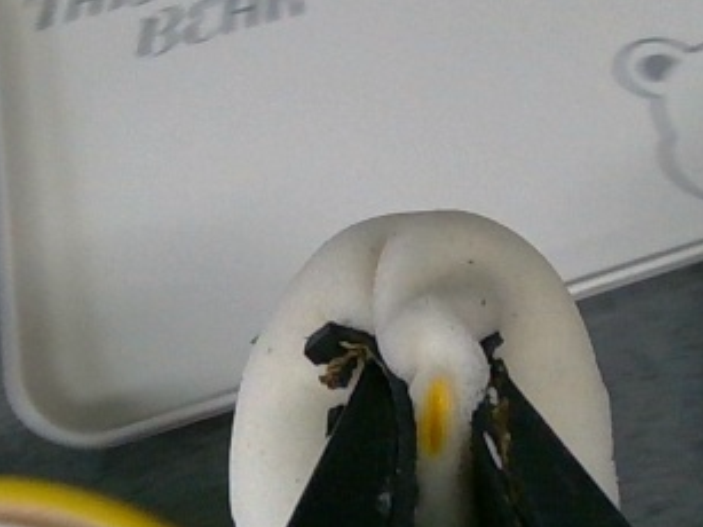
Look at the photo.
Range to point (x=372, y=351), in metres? That's 0.100 m.
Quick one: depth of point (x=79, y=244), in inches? Approximately 13.9 in.
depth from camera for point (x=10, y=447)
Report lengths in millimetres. It's roughly 301 mm from the lens.
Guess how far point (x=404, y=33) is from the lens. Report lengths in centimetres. About 41.1 cm from the camera.
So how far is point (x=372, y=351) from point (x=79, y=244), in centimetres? 27.4 cm or so.
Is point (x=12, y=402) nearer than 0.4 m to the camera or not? yep
